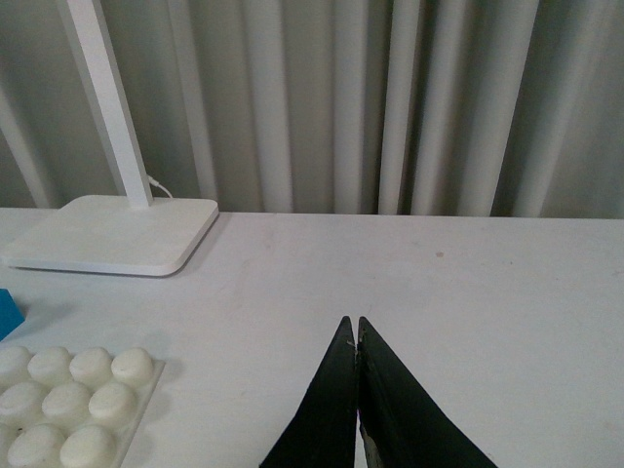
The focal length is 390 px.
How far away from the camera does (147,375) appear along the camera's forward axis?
290 mm

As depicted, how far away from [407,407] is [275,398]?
24.3cm

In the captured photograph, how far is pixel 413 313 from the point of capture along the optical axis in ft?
1.196

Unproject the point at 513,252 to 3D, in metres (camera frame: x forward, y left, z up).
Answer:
(0.449, -0.234, -0.015)

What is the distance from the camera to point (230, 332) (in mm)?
348

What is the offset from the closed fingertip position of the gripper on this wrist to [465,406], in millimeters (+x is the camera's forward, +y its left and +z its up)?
(181, -104, -100)

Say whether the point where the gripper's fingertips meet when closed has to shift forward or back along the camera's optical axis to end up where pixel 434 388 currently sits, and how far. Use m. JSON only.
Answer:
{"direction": "forward", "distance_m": 0.194}

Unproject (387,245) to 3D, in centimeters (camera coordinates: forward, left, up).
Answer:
(46.7, -9.0, -0.8)

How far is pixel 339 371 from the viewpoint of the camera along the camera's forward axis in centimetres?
7.7

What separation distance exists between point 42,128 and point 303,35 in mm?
405

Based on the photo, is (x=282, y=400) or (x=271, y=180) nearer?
(x=282, y=400)

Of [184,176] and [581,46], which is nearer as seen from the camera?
[581,46]

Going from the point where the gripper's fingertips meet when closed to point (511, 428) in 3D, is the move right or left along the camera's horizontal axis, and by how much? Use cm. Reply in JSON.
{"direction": "right", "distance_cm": 12.9}

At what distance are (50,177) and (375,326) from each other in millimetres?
552

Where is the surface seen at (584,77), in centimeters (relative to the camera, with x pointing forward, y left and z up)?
(44.1, -31.2, 18.5)

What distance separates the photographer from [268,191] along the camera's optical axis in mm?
572

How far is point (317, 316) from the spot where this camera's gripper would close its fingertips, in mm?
269

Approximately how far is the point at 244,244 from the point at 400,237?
0.632ft

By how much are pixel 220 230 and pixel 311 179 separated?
0.158 metres

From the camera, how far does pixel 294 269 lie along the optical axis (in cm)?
42.7

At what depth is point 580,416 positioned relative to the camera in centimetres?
27.2

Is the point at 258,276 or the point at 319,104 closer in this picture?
the point at 258,276

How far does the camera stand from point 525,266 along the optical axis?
0.424 metres

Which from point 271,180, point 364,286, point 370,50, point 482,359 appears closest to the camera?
point 482,359

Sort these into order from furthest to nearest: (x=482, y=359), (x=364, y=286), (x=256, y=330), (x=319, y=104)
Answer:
(x=319, y=104), (x=364, y=286), (x=256, y=330), (x=482, y=359)

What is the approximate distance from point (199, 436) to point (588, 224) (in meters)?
0.515

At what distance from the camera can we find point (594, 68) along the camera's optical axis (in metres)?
0.446
